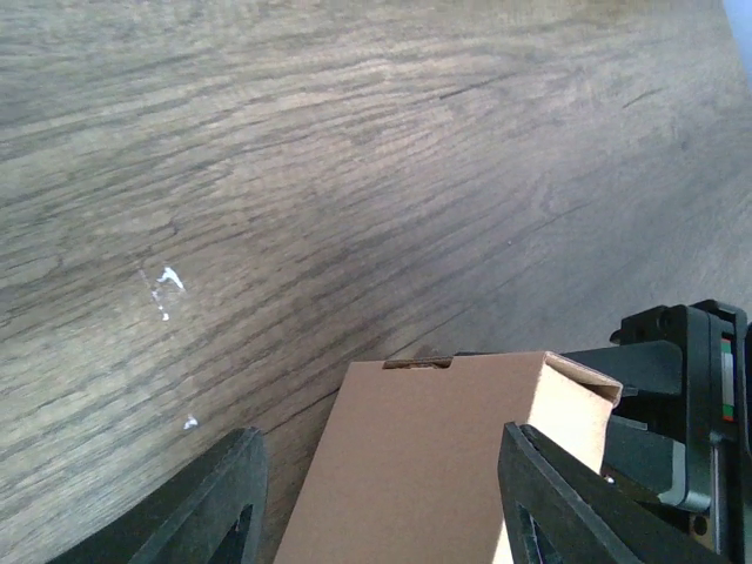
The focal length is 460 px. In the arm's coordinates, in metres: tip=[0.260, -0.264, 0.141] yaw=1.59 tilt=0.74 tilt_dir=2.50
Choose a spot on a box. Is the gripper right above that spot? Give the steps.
Box: at (401, 488)
Going straight down, the gripper lands at: (241, 394)
Error right in the image ≈ 0.033 m
Error up in the image ≈ -0.024 m
Image right, in the arm's axes = (cos(yaw), sin(yaw)) = (cos(1.59), sin(1.59)) = (-0.019, 1.000)
Image up, in the arm's axes = (-sin(yaw), cos(yaw)) = (-1.000, -0.019)
Move = error right · image right + error up · image up = 0.033 · (-0.019, 1.000) + (-0.024) · (-1.000, -0.019) = (0.023, 0.033) m
New position = tip + move = (0.260, -0.264) + (0.023, 0.033) = (0.283, -0.231) m
Length of the move = √(0.023² + 0.033²) = 0.040 m
Lined up (within 0.02 m)? 0.040 ≥ 0.02, so no
